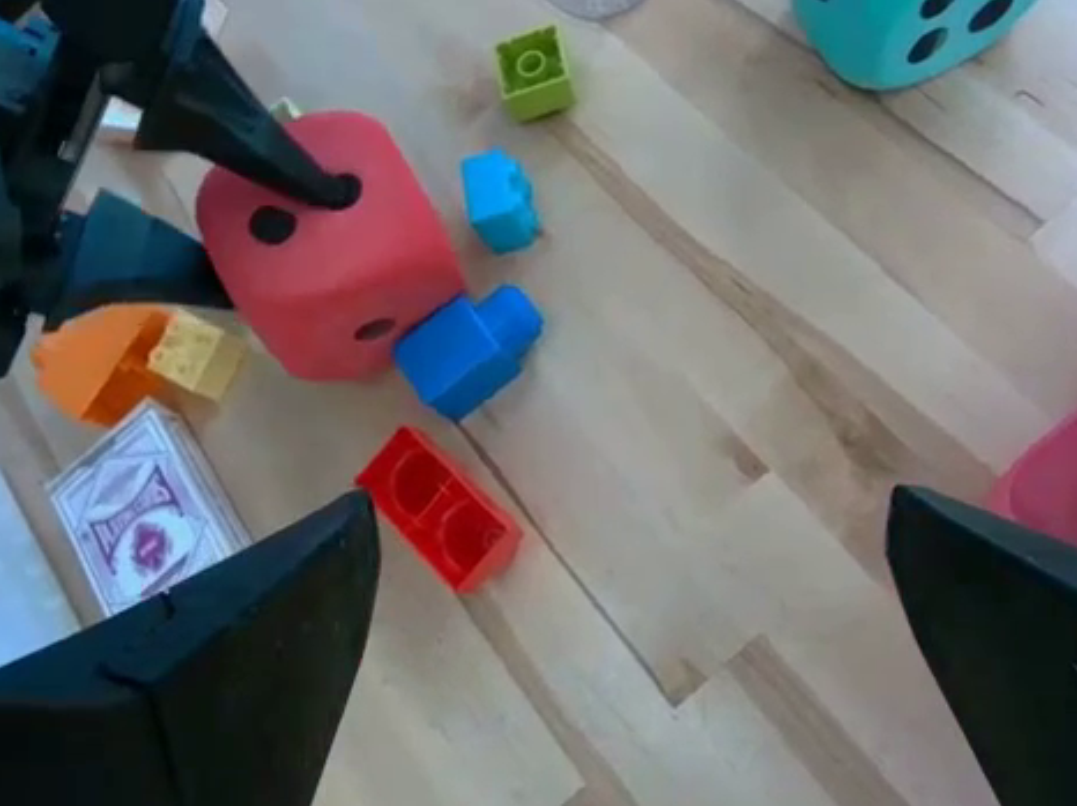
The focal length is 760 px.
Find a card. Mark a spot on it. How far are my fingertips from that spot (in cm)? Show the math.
Where the fingertips would meet: at (654, 533), depth ~ 10.9 cm
Card: at (142, 516), depth ~ 33.8 cm
Forward = object depth - fingertip depth = 33.8 - 10.9 = 22.9 cm
Right of the fingertips ~ -20.9 cm
Down from the fingertips ~ 3.2 cm
Distance = sqrt(forward**2 + right**2 + down**2) = sqrt(22.9**2 + (-20.9)**2 + 3.2**2) = 31.2 cm
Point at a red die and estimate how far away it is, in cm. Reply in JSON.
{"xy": [327, 243], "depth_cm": 27.5}
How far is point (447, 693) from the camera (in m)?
0.30
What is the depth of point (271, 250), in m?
0.28
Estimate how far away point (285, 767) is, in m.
0.08
